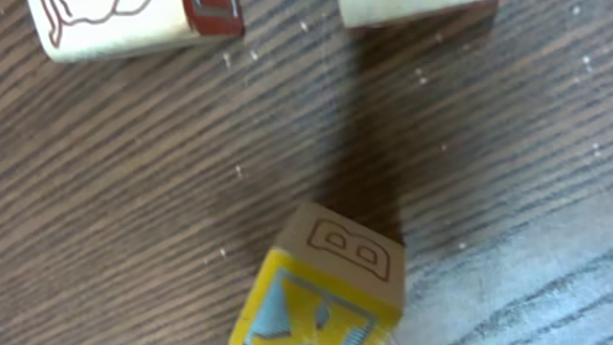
<question>If I'm looking through this camera, how far away is the spot at pixel 266,65? Tell me briefly.</question>
<answer>That's 11.5 centimeters.</answer>
<question>What's the camera depth reading for the spot at pixel 479,47? Tell me briefly.</question>
<answer>Around 10.3 centimeters.</answer>
<question>Looking at this photo, is the spot at pixel 158,183 farther from the camera than the spot at pixel 564,54?</question>
<answer>yes</answer>
<question>For this image, determine the depth of the spot at pixel 453,149. Tell me briefly.</question>
<answer>The spot at pixel 453,149 sits about 11.0 centimeters away.</answer>
<question>camera to the spot at pixel 584,123 distance pls
Tell me briefly.</question>
<answer>I'd say 10.2 centimeters.</answer>
<question>How far off is the spot at pixel 266,65 from the spot at pixel 479,47? Tell me briefly.</question>
<answer>Straight line: 4.8 centimeters.</answer>
